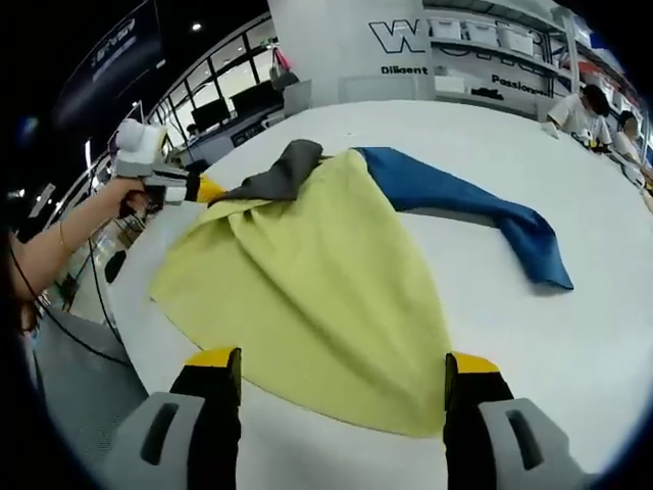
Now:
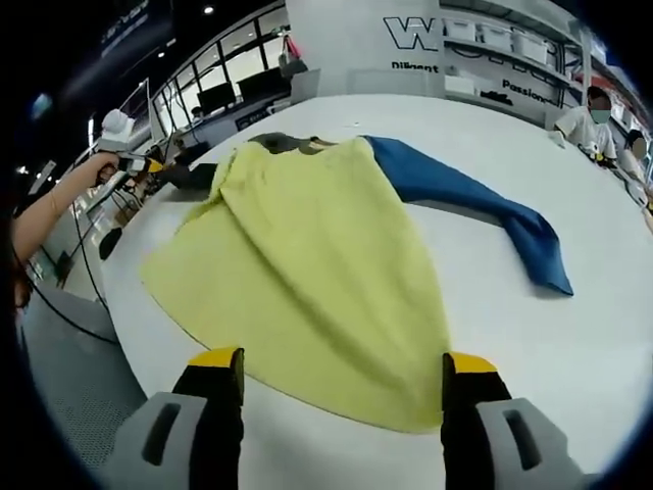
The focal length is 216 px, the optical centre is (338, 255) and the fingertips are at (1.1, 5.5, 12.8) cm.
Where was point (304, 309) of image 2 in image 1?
[307, 322]
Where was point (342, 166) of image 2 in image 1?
[337, 180]
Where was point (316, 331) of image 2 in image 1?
[320, 343]
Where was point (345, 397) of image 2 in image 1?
[349, 404]
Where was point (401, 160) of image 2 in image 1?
[394, 170]
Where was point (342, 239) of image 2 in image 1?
[339, 253]
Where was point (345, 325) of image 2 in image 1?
[347, 336]
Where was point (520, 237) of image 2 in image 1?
[516, 236]
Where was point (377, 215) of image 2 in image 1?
[372, 228]
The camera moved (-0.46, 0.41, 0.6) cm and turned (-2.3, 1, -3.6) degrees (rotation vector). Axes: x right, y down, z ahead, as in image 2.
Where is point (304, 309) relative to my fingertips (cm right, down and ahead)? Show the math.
Same point in image 1: (307, 322)
Lens distortion: small
Without the rotation = (307, 322) rotated by (2.3, -1, 3.6) degrees = (300, 311)
Disparity in x = 300 - 304 = -4 px, too small to triangulate
Depth by eye ≈ 14.7 cm
Right of the camera ≈ -2.4 cm
Down from the camera ≈ 3.8 cm
From the fingertips = (right, down, depth) - fingertips = (-2.4, 3.8, 14.7) - (1.1, 5.5, 12.8) = (-3.5, -1.7, 1.9) cm
Between the fingers? no
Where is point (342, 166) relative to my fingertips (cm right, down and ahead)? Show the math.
Same point in image 1: (337, 180)
Lens distortion: small
Without the rotation = (337, 180) rotated by (2.3, -1, 3.6) degrees = (338, 170)
Disparity in x = 338 - 342 = -4 px, too small to triangulate
Depth by eye ≈ 26.0 cm
Right of the camera ≈ 0.5 cm
Down from the camera ≈ -11.4 cm
From the fingertips = (right, down, depth) - fingertips = (0.5, -11.4, 26.0) - (1.1, 5.5, 12.8) = (-0.6, -16.9, 13.2) cm
Between the fingers? no
